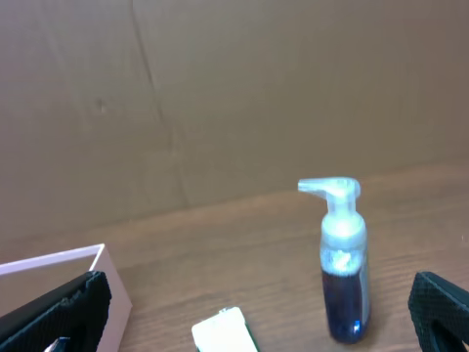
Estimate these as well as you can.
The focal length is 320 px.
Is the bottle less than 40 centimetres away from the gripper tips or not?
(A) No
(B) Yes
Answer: B
